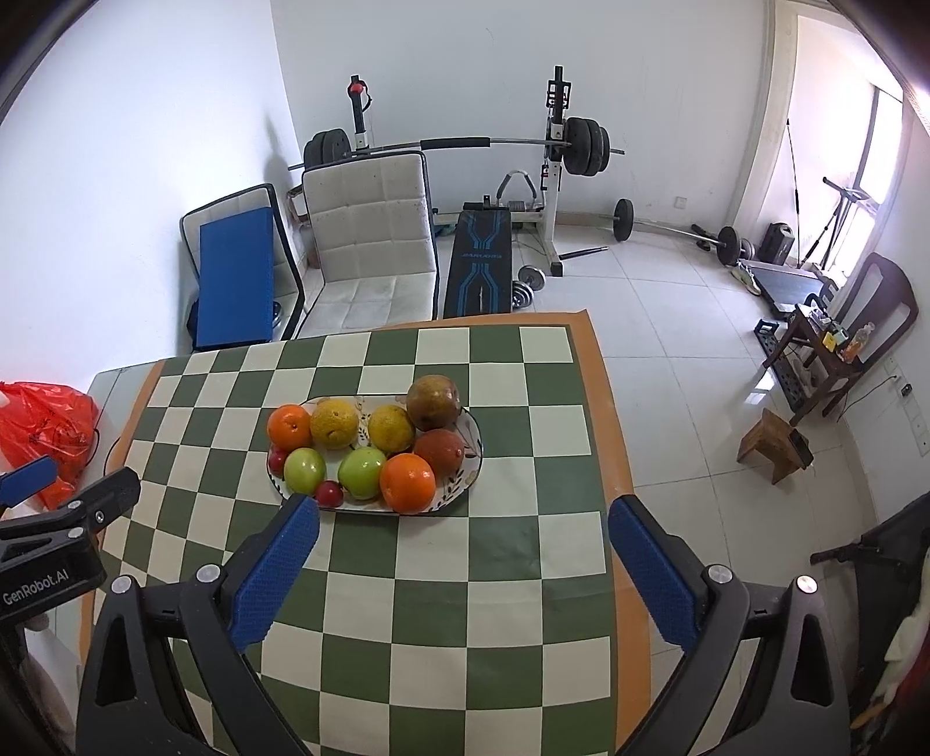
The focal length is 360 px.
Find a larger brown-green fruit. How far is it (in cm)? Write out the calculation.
Location: (434, 405)
Opposite edges: (426, 375), (438, 427)
Span in pixels = √((438 - 426)² + (427 - 375)²) = 53 px
Actual span ≈ 6.1 cm
Depth = focal length × actual span / span in pixels = 360 × 6.1 / 53 = 41.4 cm
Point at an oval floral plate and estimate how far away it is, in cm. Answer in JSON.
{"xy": [447, 487], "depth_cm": 40.5}
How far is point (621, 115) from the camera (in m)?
1.499
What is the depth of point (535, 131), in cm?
162.7
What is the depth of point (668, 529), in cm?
102.0
